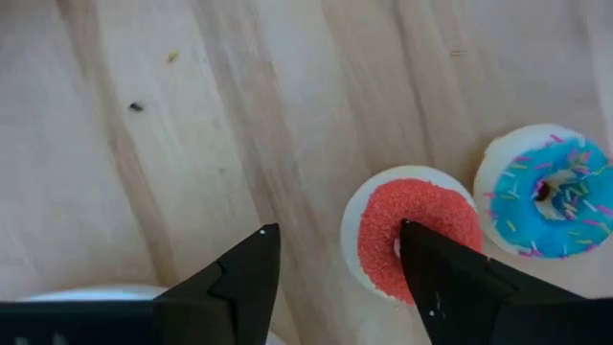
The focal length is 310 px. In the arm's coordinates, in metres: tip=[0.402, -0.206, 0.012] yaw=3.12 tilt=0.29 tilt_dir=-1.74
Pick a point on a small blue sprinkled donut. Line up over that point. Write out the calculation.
Small blue sprinkled donut: at (545, 188)
Spot straight below the gripper: (335, 225)
Error right in the image ≈ 0.080 m
Error up in the image ≈ 0.013 m
Image right, in the arm's axes = (cos(yaw), sin(yaw)) = (cos(3.12), sin(3.12)) = (-1.000, 0.022)
Image up, in the arm's axes = (-sin(yaw), cos(yaw)) = (-0.022, -1.000)
Move = error right · image right + error up · image up = 0.080 · (-1.000, 0.022) + 0.013 · (-0.022, -1.000) = (-0.080, -0.011) m
Target = tip + move = (0.402, -0.206) + (-0.080, -0.011) = (0.322, -0.217) m
Length of the move = √((-0.080)² + (-0.011)²) = 0.081 m
Lined up to begin with (within 0.02 m)? 0.081 ≥ 0.02, so no
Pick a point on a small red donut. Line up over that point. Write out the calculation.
Small red donut: at (381, 220)
Spot straight below the gripper: (335, 225)
Error right in the image ≈ 0.014 m
Error up in the image ≈ 0.004 m
Image right, in the arm's axes = (cos(yaw), sin(yaw)) = (cos(3.12), sin(3.12)) = (-1.000, 0.022)
Image up, in the arm's axes = (-sin(yaw), cos(yaw)) = (-0.022, -1.000)
Move = error right · image right + error up · image up = 0.014 · (-1.000, 0.022) + 0.004 · (-0.022, -1.000) = (-0.014, -0.004) m
Target = tip + move = (0.402, -0.206) + (-0.014, -0.004) = (0.388, -0.210) m
Length of the move = √((-0.014)² + (-0.004)²) = 0.015 m
Lined up to begin with (within 0.02 m)? 0.015 < 0.02, so yes
